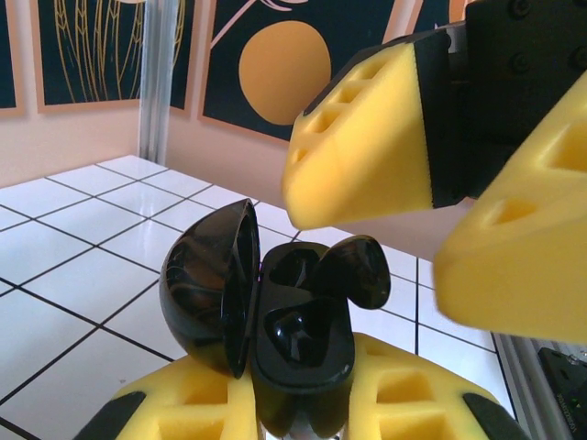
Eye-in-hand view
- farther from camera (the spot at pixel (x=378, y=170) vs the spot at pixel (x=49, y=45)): the spot at pixel (x=49, y=45)
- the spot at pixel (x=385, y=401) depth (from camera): 70 mm
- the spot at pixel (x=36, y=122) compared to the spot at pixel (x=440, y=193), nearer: the spot at pixel (x=440, y=193)
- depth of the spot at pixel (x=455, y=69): 127 mm
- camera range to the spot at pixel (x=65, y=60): 544 mm
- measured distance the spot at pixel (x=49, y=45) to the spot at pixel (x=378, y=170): 597 mm
